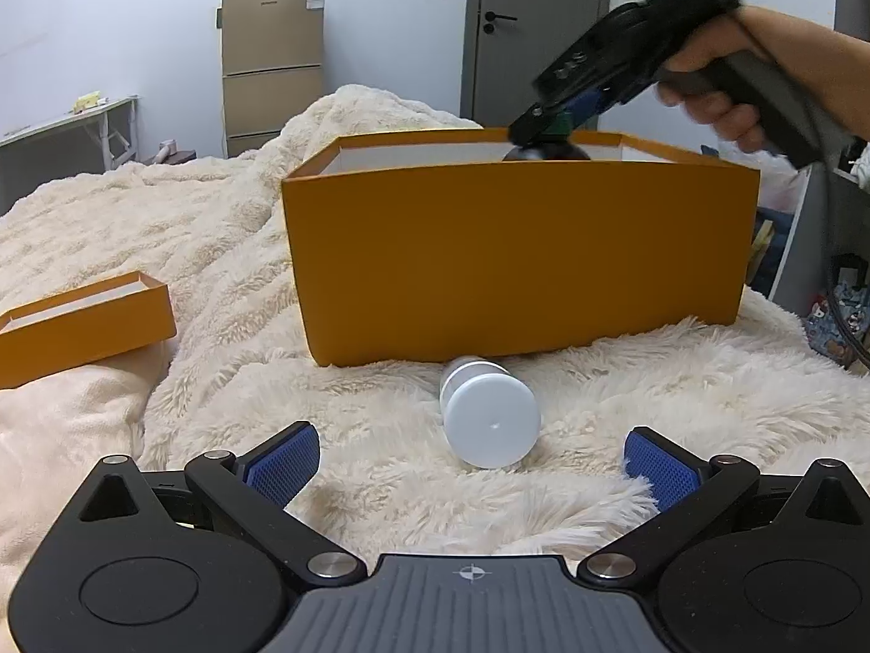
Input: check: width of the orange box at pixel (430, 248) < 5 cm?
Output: No
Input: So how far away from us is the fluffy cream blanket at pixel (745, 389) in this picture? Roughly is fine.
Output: 17 cm
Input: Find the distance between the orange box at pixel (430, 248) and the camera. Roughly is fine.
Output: 24 cm
